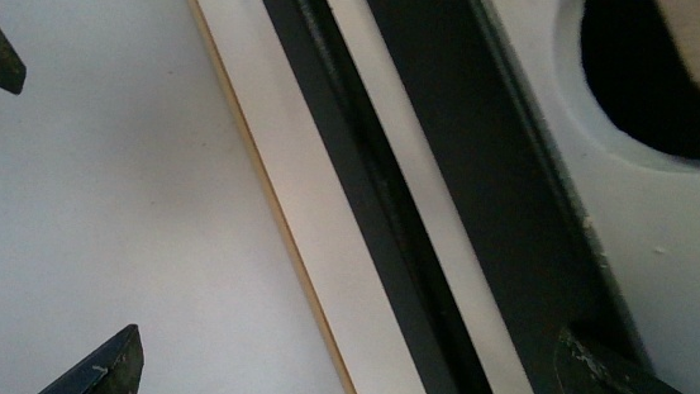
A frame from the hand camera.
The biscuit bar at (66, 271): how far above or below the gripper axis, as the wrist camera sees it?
no biscuit bar in this image

